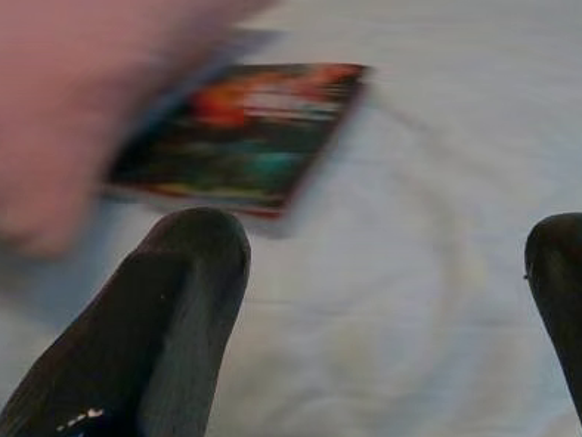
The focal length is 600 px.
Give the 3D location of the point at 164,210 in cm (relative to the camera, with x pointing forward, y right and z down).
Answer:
(38.2, -7.8, -0.5)

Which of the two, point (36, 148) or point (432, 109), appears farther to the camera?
point (432, 109)

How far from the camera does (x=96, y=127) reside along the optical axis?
353 millimetres

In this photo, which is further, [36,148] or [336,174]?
[336,174]

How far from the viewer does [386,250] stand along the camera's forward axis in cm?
34.4

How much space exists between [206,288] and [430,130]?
388 millimetres

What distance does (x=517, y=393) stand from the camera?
0.281m

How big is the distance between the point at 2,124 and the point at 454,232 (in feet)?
0.822

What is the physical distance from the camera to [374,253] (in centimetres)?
34.3

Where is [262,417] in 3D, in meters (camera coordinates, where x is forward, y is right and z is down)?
(0.309, -0.014, 0.099)

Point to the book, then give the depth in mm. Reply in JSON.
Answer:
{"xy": [242, 136], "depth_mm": 425}

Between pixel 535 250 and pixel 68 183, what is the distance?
10.79 inches

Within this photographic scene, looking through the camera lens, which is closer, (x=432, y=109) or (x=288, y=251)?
(x=288, y=251)

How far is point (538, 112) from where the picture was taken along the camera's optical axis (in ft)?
1.501

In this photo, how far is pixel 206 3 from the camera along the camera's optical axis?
476 mm

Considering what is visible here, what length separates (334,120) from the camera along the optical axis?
1.425ft

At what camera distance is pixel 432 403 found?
11.41 inches

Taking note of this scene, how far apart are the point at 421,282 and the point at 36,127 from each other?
22.0cm
